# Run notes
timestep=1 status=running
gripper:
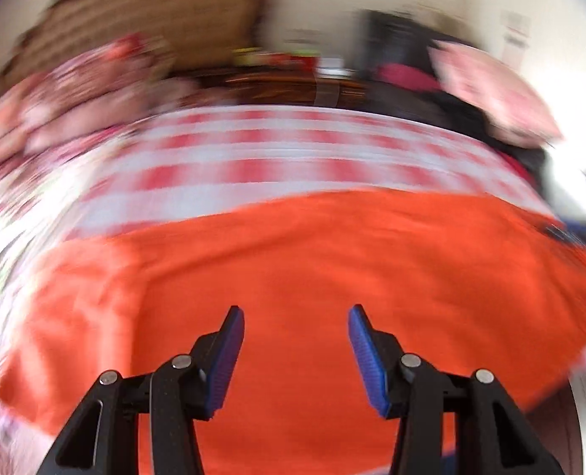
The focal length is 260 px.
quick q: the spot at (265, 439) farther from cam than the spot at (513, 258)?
no
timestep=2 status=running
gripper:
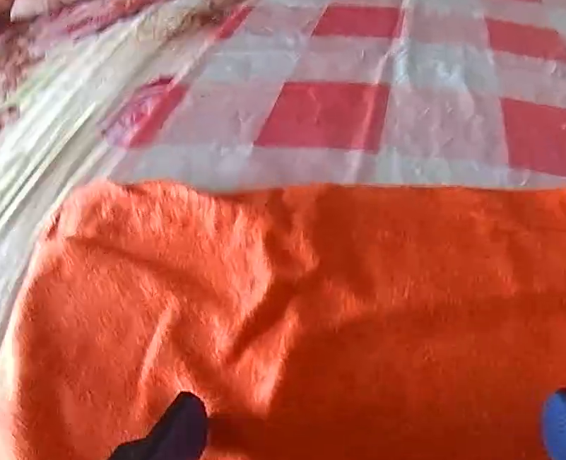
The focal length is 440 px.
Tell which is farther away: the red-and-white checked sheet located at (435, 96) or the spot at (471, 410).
red-and-white checked sheet located at (435, 96)
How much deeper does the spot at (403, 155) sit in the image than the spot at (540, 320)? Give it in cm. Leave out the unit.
6.2
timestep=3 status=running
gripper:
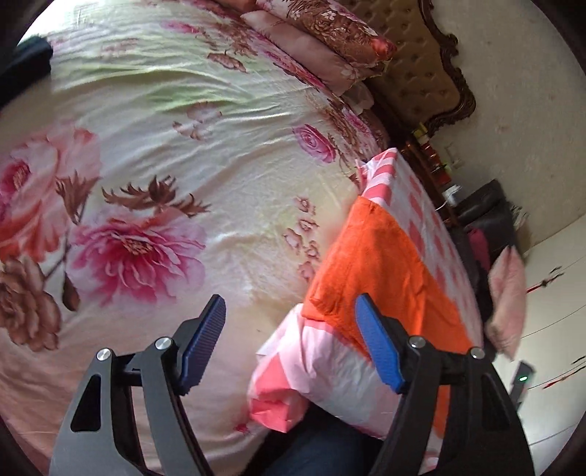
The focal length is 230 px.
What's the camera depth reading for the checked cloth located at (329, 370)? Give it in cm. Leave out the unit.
13.9
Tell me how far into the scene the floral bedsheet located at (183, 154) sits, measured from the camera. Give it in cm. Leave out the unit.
26.7
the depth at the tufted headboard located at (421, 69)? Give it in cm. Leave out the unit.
87.9
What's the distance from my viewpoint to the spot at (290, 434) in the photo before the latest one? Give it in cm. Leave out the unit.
11.0
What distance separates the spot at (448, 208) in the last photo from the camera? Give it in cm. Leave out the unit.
101.9
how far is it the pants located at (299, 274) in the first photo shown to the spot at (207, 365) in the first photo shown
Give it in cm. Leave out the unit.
11.9
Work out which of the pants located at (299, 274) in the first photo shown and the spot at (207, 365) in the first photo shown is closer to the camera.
spot at (207, 365) in the first photo shown
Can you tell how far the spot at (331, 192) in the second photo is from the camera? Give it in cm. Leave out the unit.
15.6
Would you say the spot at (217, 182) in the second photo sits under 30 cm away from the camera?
yes
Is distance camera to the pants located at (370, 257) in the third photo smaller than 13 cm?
no
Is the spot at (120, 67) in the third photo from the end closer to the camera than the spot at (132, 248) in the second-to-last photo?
no
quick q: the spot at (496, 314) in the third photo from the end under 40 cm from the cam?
yes
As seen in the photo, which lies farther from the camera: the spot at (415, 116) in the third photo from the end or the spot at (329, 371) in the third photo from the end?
spot at (415, 116) in the third photo from the end
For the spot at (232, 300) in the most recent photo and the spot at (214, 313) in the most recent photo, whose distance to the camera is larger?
spot at (232, 300) in the most recent photo
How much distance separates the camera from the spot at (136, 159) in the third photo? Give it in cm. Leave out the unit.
21.8
